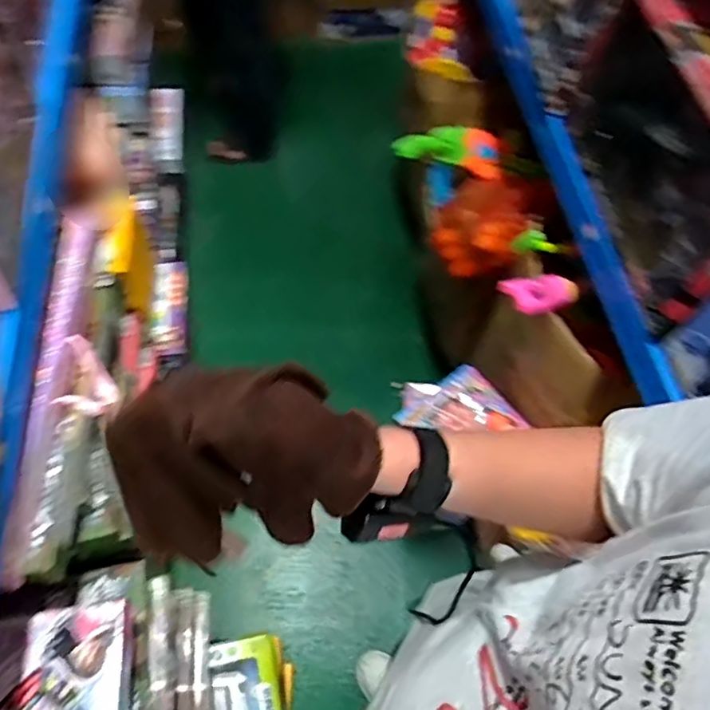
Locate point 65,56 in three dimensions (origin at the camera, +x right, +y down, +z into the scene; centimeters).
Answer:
(-50.1, -51.6, 101.5)

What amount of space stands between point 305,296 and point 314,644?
966 mm

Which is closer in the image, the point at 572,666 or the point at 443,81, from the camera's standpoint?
the point at 572,666

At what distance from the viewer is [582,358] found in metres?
1.038

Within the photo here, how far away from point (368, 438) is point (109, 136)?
1.177 metres

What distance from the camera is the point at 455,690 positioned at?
43.7cm

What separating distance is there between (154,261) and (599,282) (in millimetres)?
1064

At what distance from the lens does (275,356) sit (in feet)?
6.498

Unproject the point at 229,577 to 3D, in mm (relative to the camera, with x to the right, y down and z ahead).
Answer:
(-317, 563, 1483)

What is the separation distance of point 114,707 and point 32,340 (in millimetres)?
506

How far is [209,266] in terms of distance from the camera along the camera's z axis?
1.864m

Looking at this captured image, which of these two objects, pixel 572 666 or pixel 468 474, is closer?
pixel 572 666

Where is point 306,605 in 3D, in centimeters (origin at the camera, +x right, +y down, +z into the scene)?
(-12.1, 63.0, 147.4)

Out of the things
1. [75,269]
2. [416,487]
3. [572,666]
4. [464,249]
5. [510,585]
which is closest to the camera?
[572,666]

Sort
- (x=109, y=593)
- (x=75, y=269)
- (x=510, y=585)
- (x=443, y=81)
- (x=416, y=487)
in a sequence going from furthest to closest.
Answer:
(x=443, y=81) > (x=75, y=269) > (x=109, y=593) > (x=510, y=585) > (x=416, y=487)

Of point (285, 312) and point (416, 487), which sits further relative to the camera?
point (285, 312)

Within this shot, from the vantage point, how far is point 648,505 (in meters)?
0.373

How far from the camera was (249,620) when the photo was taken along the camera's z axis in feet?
4.815

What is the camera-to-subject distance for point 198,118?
6.617 feet

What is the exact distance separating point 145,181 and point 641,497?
133.6cm

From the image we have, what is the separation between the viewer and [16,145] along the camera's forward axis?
2.627 ft

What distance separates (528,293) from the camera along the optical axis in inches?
40.43

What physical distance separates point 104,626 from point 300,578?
29.57 inches
